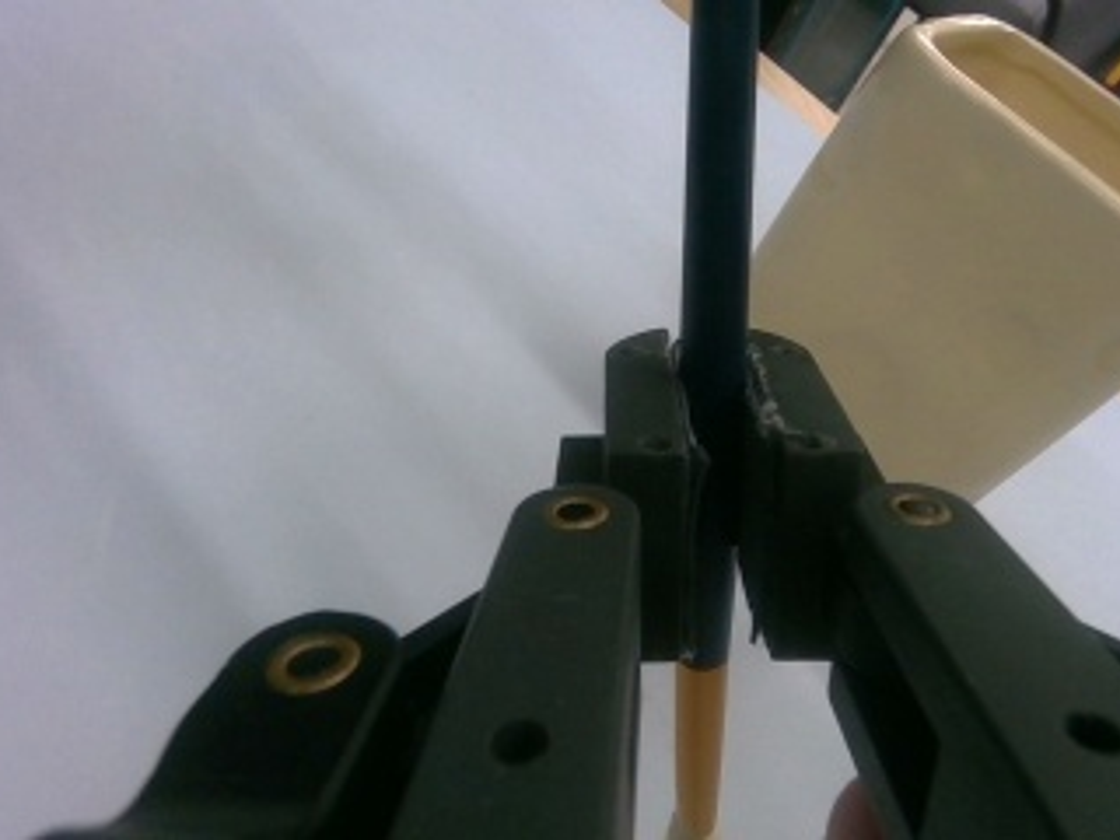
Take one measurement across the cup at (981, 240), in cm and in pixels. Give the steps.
Real span ≈ 8.2 cm
Opposite edges: (854, 95), (1115, 392)
Apparent span = √((1115 - 854)² + (392 - 95)²) = 395 px
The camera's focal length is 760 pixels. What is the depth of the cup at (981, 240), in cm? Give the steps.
Depth = focal length × real span / apparent span = 760 × 8.2 / 395 = 15.8 cm
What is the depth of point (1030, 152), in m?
0.139
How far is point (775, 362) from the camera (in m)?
0.104
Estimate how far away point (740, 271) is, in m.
0.098
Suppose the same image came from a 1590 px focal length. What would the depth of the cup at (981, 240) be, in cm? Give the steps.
Depth = focal length × real span / apparent span = 1590 × 8.2 / 395 = 33.0 cm
